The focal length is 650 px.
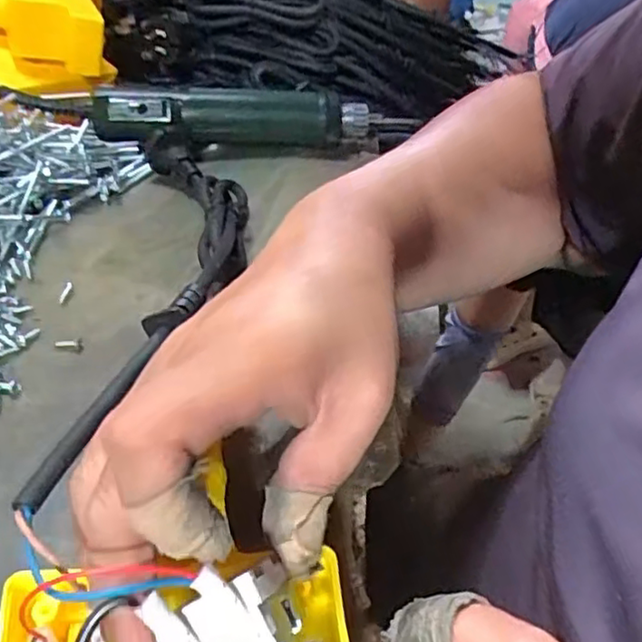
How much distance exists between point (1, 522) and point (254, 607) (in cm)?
13.3

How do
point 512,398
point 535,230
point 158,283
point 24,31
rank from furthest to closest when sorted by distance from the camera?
1. point 512,398
2. point 24,31
3. point 158,283
4. point 535,230

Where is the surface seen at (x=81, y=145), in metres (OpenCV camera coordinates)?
(-0.168, -0.123, 0.453)

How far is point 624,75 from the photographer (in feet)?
0.924

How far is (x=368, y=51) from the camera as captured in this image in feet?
2.018

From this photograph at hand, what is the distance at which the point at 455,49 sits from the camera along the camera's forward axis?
693 mm

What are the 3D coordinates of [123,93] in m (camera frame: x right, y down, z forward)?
(-0.157, -0.181, 0.514)

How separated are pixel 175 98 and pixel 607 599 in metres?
0.462

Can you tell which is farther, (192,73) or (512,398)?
(512,398)

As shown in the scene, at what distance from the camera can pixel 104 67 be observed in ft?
2.045

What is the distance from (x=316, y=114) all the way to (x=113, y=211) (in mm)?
181

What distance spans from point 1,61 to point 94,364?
41.3 centimetres

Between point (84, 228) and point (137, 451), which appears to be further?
point (84, 228)

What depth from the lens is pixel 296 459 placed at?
19.6cm

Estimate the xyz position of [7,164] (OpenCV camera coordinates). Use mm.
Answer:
(-215, -107, 443)

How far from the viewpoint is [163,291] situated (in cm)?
36.7

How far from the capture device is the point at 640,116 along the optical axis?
27.4 centimetres

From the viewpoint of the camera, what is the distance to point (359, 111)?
0.528 meters

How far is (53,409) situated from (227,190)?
204 millimetres

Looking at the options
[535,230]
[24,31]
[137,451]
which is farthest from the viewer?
[24,31]

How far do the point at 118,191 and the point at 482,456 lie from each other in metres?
1.178

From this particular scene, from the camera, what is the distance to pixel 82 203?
1.495 ft

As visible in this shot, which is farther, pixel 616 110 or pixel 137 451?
pixel 616 110
